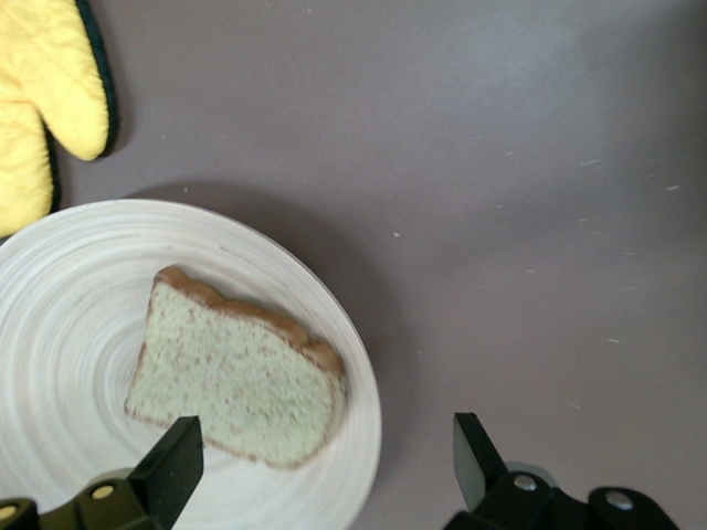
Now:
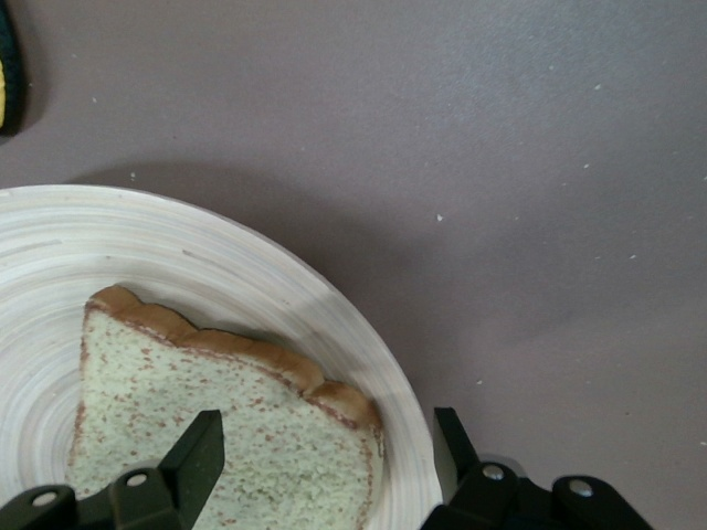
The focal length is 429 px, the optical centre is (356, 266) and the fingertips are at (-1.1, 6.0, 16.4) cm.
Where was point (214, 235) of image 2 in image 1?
[242, 238]
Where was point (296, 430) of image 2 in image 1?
[287, 370]
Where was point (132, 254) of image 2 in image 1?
[185, 246]
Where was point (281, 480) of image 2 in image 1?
[274, 405]
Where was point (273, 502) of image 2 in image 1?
[268, 420]
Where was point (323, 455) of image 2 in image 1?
[303, 388]
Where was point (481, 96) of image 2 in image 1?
[428, 154]
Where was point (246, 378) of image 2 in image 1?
[256, 333]
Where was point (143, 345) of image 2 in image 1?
[190, 306]
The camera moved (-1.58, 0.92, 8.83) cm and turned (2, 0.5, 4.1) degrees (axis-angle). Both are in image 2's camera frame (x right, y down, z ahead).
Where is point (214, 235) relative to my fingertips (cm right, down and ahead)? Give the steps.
In image 1: (242, 238)
Lens distortion: small
Corrected for the turn = (242, 238) rotated by (-2, -0.5, -4.1) degrees = (237, 261)
Parallax in y = 261 - 235 = 26 px
Pixels from centre = 261 - 266 = -5 px
Depth = (focal length * move down - pixels from centre * move ahead) / parallax = (429 * 0.92 - (-5) * 8.83) / 26 = (394.68 - (-44.15)) / 26 = 438.83 / 26 = 16.9 cm
Right of the camera = (x - centre x) * depth / focal length = (214 - 356) * 16.9 / 429 = -5.6 cm
Down from the camera = (y - centre y) * depth / focal length = (235 - 266) * 16.9 / 429 = -1.2 cm
Offset = (right, down, depth) - fingertips = (-5.6, -1.2, 16.9) - (-1.1, 6.0, 16.4) = (-4.5, -7.2, 0.5) cm
Is that point where the fingertips would close? no
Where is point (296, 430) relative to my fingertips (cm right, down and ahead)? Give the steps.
In image 1: (287, 370)
Lens distortion: small
Corrected for the turn = (287, 370) rotated by (-2, -0.5, -4.1) degrees = (291, 391)
Parallax in y = 391 - 430 = -39 px
Pixels from centre = 391 - 266 = 125 px
Depth = (focal length * move down - pixels from centre * move ahead) / parallax = (429 * 0.92 - 125 * 8.83) / (-39) = (394.68 - 1103.75) / (-39) = -709.07 / (-39) = 18.2 cm
Right of the camera = (x - centre x) * depth / focal length = (296 - 356) * 18.2 / 429 = -2.5 cm
Down from the camera = (y - centre y) * depth / focal length = (430 - 266) * 18.2 / 429 = 7.0 cm
Offset = (right, down, depth) - fingertips = (-2.5, 7.0, 18.2) - (-1.1, 6.0, 16.4) = (-1.4, 1.0, 1.8) cm
Is that point where the fingertips would close? no
